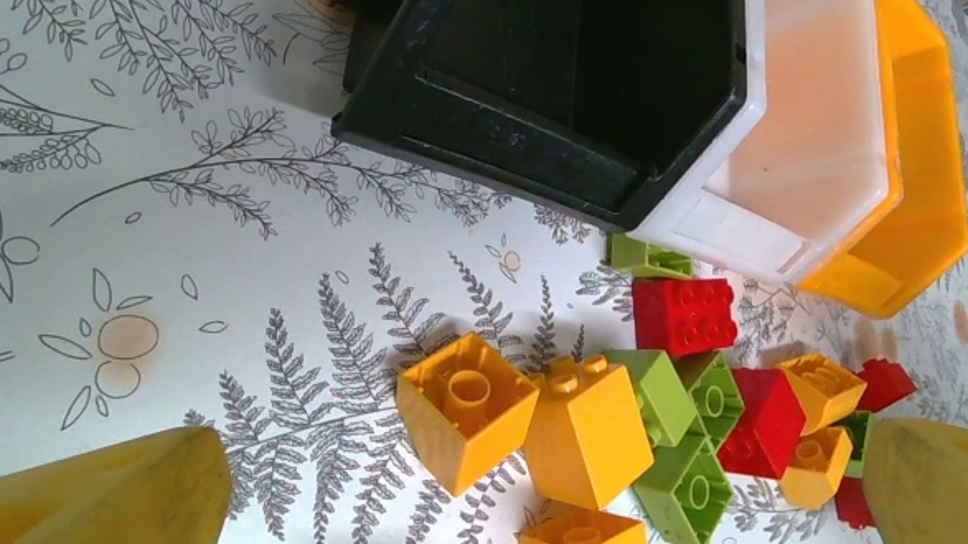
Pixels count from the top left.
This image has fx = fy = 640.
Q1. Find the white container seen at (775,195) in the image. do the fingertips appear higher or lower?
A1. Lower.

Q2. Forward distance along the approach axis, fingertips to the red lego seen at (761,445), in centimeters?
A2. Roughly 13.9 centimeters.

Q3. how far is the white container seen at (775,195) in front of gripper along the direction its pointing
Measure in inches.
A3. Roughly 9.1 inches.

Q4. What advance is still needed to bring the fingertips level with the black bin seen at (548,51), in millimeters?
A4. Roughly 202 millimeters.

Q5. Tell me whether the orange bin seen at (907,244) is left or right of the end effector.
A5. Right.

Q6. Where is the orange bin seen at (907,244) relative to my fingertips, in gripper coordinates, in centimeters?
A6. Right 22.5 centimeters, down 11.2 centimeters, forward 27.2 centimeters.

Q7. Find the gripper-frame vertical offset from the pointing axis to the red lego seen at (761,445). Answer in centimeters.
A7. Down 14.1 centimeters.

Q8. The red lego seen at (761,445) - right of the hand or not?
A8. Yes.

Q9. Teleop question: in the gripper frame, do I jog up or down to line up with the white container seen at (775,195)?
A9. Down.

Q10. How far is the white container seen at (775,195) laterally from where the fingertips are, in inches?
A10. Right 4.8 inches.

